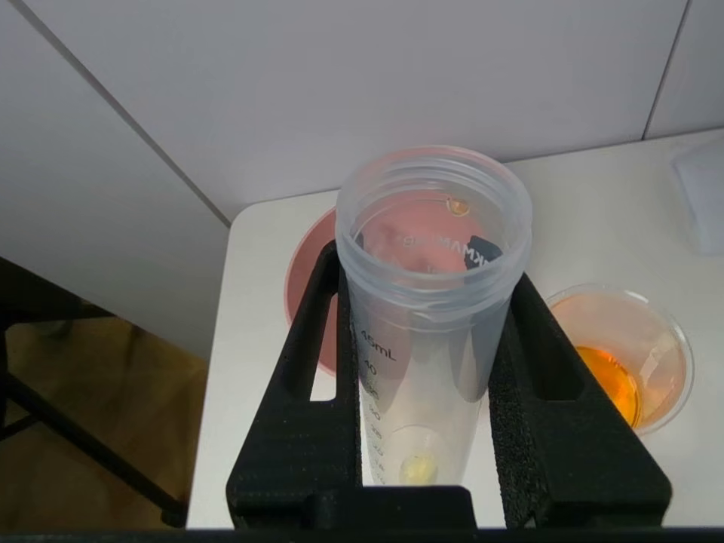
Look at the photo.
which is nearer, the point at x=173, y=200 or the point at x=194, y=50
point at x=194, y=50

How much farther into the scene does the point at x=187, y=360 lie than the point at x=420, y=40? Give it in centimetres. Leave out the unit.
100.5

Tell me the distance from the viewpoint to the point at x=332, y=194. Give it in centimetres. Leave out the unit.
47.0

